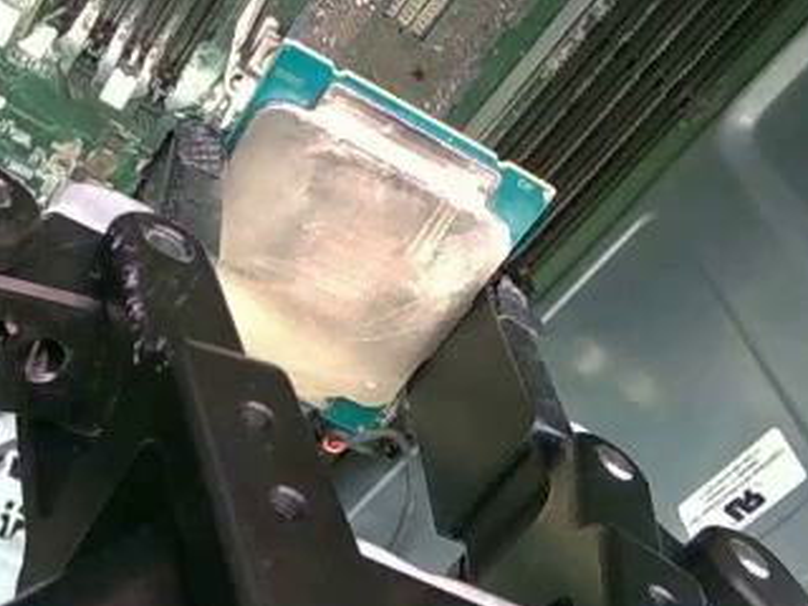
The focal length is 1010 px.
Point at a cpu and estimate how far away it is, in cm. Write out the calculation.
Location: (349, 231)
Endpoints: (222, 176), (460, 314)
Size in the image = sqrt((460 - 222)**2 + (314 - 176)**2) = 275 px
Physical size ~ 4.1 cm
Distance from the camera = focal length * physical size / size in the image = 1010 * 4.1 / 275 = 15.1 cm
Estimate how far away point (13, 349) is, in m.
0.105
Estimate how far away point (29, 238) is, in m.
0.105
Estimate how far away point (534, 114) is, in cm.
28.2
